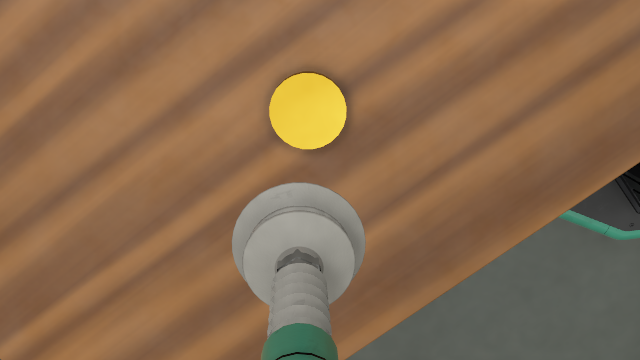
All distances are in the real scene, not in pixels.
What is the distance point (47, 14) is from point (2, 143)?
10.5 centimetres

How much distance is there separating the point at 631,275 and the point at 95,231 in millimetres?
1308

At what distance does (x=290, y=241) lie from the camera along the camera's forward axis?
6.73 inches

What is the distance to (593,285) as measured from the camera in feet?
4.456

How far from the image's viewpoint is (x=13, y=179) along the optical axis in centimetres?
43.2

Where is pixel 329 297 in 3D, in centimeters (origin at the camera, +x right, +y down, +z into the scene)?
(0.3, 3.8, 17.9)

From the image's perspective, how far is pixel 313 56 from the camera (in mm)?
404

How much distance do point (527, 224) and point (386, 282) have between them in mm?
121

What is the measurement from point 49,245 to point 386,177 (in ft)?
0.896

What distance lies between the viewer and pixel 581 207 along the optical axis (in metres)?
1.030

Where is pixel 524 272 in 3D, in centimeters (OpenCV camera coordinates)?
(49.0, 22.2, 134.7)

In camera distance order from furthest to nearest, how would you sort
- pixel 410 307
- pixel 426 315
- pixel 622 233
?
pixel 426 315
pixel 622 233
pixel 410 307

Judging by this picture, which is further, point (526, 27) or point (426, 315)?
point (426, 315)

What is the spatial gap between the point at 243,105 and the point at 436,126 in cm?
14.4

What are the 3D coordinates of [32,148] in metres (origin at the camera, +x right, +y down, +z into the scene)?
(-0.217, -0.024, 0.424)

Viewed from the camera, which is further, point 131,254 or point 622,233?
point 622,233

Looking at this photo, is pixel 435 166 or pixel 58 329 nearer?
pixel 435 166

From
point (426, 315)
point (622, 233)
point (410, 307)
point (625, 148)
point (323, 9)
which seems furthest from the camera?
point (426, 315)

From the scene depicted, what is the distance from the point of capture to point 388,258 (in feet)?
1.487

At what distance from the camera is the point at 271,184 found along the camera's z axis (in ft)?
1.423

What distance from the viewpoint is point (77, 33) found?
39.9 cm

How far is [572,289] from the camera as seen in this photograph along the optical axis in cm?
136.1

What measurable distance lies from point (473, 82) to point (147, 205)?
0.867 feet
